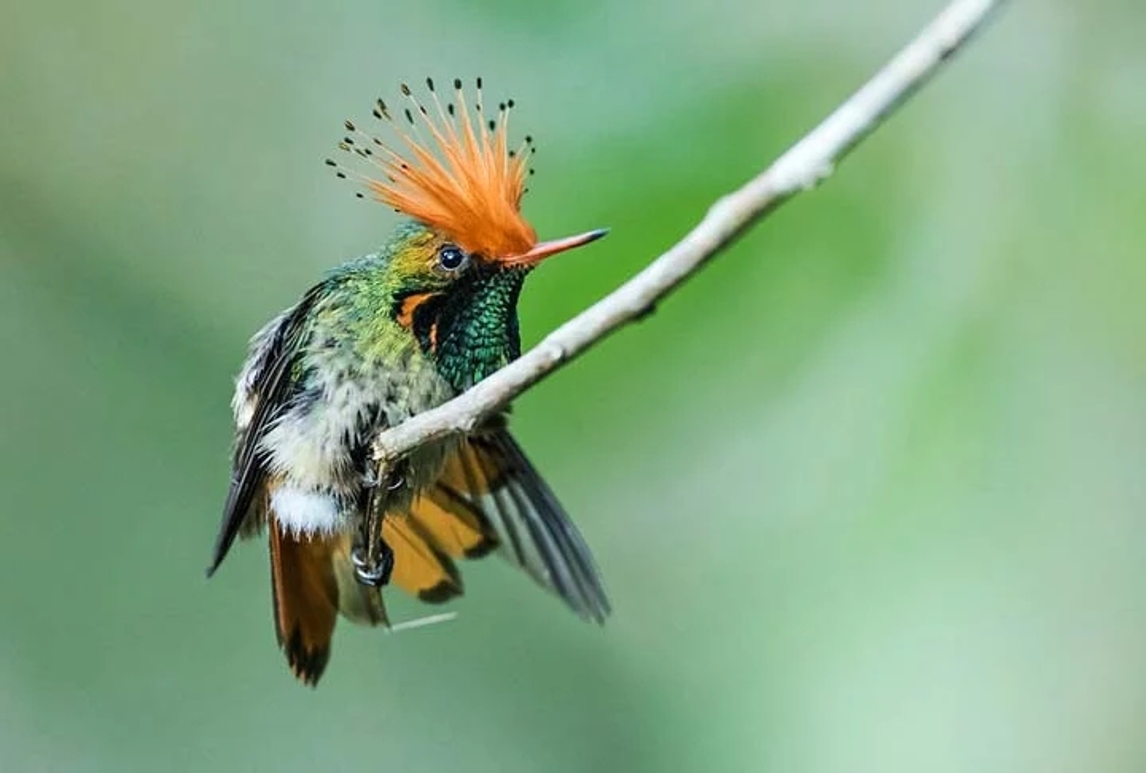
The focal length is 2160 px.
[request] From the camera, how far is pixel <807, 339>? Give it in centimetres.
[reply] around 27.7 centimetres
[request] So which is further, pixel <285, 201> or the hummingbird?
[reply] pixel <285, 201>
[request] How far off is pixel <721, 170> from whoever took this picture? Give it in centimetres.
[reply] around 25.7 centimetres
[request] Could you estimate how far pixel <772, 261> is from the camera? Give it in centimetres.
[reply] around 27.1 centimetres
[request] What is the Euclidean distance between the hummingbird seen at <393, 379> and pixel <285, 201>? Give it in centimetres.
[reply] around 8.2 centimetres
